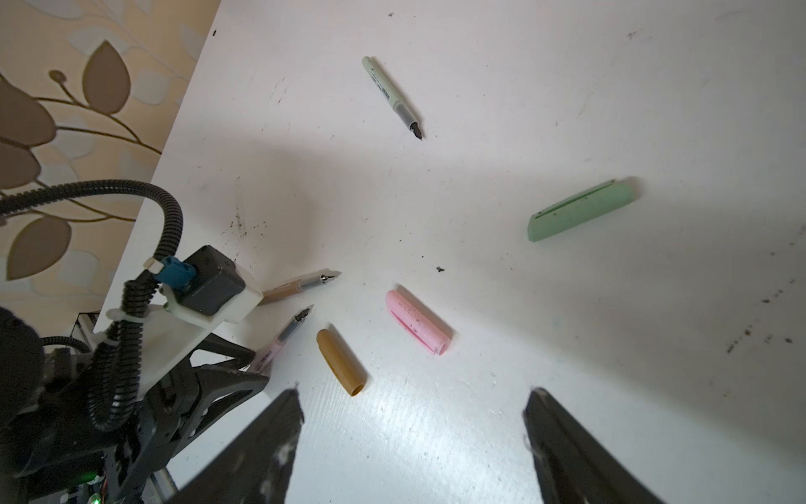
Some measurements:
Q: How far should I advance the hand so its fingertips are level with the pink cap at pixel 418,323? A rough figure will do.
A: 4 in
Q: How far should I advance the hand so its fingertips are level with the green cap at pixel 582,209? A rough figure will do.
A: 4 in
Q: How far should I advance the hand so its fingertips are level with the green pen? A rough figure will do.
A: 9 in
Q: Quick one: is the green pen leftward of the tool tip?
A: Yes
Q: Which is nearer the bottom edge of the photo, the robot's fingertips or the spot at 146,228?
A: The robot's fingertips
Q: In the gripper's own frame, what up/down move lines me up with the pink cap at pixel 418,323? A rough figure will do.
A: Down 2 in
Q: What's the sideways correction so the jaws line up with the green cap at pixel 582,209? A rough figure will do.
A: Right 4 in
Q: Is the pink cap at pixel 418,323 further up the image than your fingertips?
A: Yes
